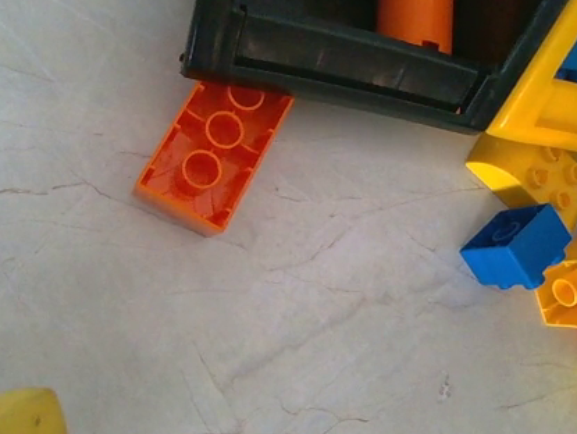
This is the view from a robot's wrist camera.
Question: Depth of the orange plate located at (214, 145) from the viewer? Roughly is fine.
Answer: 185 mm

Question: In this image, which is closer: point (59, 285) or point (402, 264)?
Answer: point (59, 285)

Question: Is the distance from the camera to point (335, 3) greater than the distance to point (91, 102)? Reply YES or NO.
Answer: YES

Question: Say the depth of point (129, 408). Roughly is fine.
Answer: 187 mm

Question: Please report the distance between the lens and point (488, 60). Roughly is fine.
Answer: 201 mm

